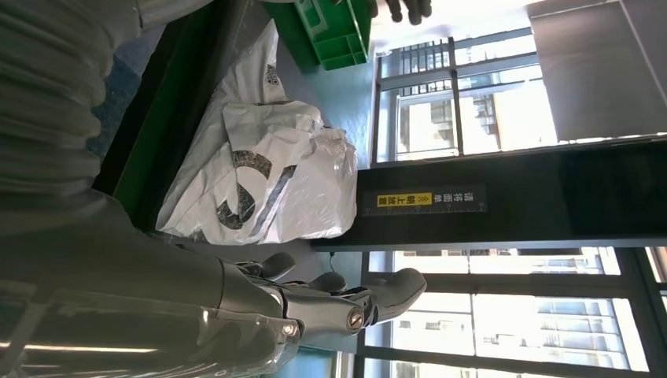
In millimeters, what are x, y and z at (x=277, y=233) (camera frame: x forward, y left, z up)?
(450, 72, -53)

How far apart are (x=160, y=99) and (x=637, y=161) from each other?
24.28 inches

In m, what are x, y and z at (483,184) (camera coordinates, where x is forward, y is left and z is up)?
(0.534, -0.239, 0.014)

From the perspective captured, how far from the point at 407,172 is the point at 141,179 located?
0.414 metres

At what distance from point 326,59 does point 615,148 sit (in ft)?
1.861

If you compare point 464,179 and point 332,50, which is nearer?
point 464,179

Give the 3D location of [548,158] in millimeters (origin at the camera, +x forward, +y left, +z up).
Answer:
(514, -331, 54)

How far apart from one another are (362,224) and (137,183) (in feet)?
1.184

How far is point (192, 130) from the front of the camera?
34.2 centimetres

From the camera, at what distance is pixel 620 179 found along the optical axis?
1.536ft

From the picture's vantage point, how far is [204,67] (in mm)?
371

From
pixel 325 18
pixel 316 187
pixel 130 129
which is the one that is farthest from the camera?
pixel 325 18

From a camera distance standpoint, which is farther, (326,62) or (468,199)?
(326,62)

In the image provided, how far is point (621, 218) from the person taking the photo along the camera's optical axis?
18.37 inches

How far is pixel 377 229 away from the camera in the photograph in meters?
0.561

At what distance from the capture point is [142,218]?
0.980ft

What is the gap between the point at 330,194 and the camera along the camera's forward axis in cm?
47.3

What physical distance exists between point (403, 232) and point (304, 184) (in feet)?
0.653

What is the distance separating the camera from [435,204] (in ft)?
1.787

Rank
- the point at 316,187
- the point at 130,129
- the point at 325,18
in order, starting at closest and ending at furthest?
the point at 130,129, the point at 316,187, the point at 325,18

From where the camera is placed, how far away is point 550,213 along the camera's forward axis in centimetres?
50.3

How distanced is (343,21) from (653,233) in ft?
2.040

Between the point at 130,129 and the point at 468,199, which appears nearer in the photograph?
the point at 130,129
